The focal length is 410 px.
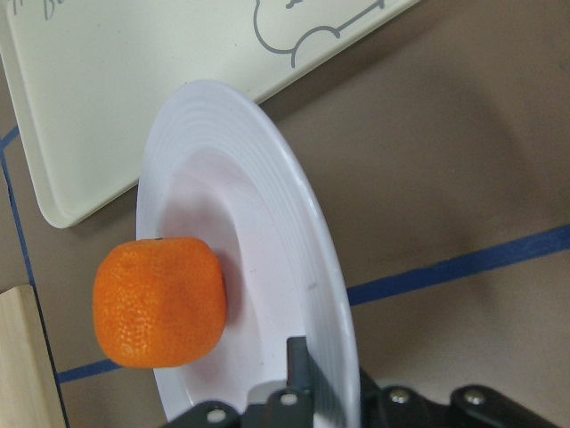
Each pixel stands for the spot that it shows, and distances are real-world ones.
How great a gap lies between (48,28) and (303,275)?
36.3 centimetres

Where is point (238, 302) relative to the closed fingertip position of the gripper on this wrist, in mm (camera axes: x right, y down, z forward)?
(-38, -10, 61)

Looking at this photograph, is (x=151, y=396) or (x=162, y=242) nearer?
(x=162, y=242)

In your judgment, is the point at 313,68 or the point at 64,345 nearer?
the point at 313,68

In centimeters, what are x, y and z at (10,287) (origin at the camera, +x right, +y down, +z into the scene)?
(-28.4, 7.5, 42.3)

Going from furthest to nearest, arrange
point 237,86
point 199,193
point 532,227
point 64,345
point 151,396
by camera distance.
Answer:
1. point 64,345
2. point 151,396
3. point 237,86
4. point 199,193
5. point 532,227

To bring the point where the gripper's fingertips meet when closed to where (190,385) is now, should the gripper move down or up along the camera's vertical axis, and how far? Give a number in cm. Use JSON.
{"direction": "down", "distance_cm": 4.8}

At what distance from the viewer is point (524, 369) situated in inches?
7.28

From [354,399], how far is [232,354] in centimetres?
13.2

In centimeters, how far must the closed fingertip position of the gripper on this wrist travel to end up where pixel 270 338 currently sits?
5.2

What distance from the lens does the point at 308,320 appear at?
0.434 ft

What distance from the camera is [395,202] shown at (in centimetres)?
21.1

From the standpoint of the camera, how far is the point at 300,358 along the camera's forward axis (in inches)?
5.48

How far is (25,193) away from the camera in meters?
0.40

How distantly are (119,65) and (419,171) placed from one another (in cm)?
23.8

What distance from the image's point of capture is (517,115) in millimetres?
181

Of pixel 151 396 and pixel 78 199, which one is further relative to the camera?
pixel 78 199

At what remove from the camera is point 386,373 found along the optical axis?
0.715 feet

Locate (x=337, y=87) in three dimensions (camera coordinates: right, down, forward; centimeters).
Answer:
(2.8, -6.8, 22.4)

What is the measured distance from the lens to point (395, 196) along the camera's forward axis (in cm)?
21.1

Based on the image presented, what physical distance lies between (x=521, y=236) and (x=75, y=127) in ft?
1.10

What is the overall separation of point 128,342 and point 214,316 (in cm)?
4.3

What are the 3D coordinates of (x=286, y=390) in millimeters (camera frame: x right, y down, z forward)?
(0, 49, 115)

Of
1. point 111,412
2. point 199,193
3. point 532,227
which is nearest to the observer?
point 532,227

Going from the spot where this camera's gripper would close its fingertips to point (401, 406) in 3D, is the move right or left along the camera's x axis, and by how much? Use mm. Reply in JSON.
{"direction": "right", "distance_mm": 18}

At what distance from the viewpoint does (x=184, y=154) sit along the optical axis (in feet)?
0.67

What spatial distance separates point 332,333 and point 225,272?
114 millimetres
